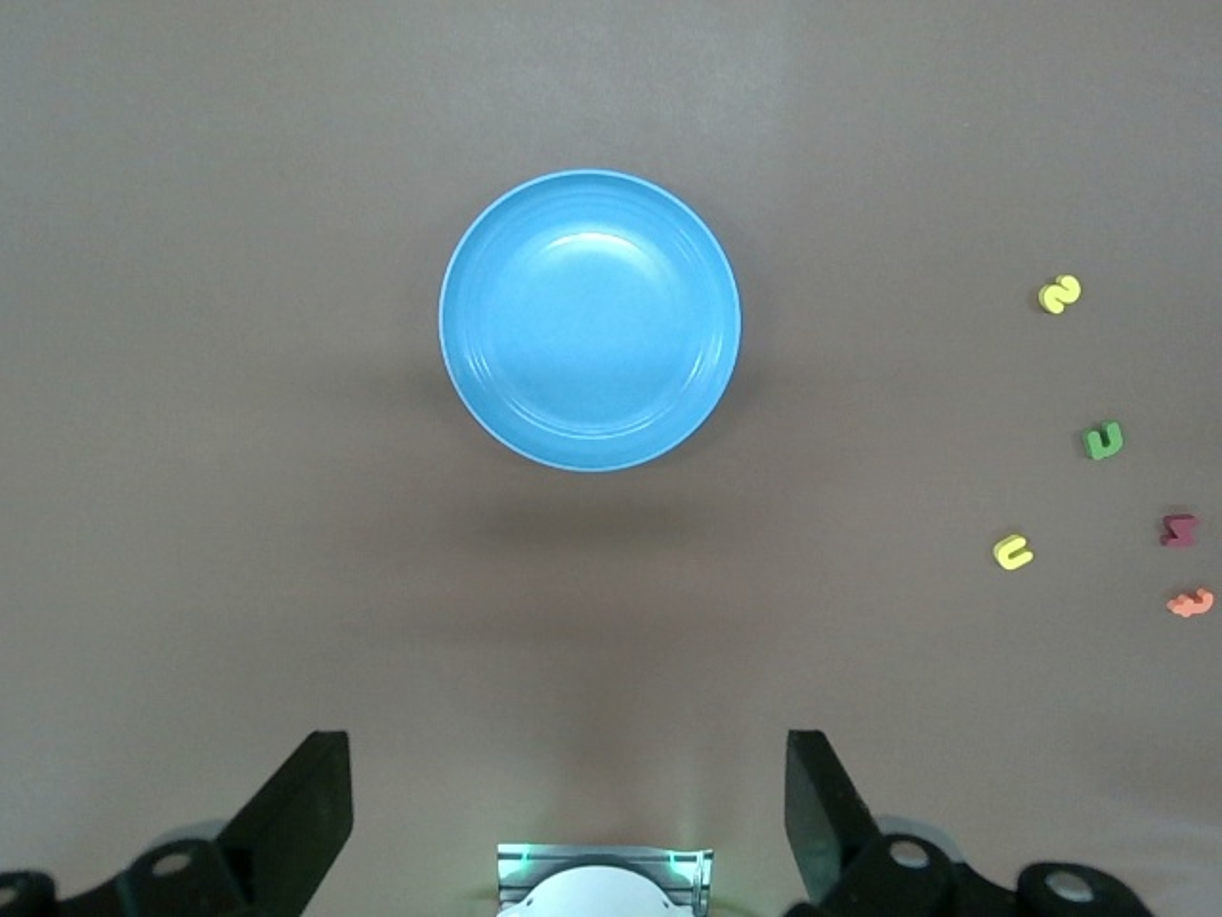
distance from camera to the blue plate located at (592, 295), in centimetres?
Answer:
Around 49.6 cm
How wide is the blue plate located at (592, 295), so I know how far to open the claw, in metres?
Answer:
Around 0.197 m
